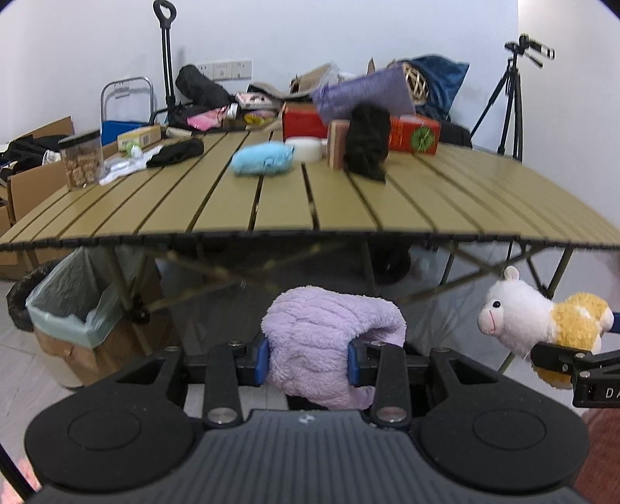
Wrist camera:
Can you see whether the black sock located at [176, 153] or the blue plush located at [262, 159] is farther from the camera?
Answer:
I think the black sock.
Can you see whether the jar located at [81, 159] or the tripod located at [512, 97] is farther from the camera?
Answer:
I think the tripod.
Can you see whether the spot at pixel [427, 80] or the fluffy lilac cloth located at [333, 349] is farther from the camera?
Answer:
I think the spot at pixel [427, 80].
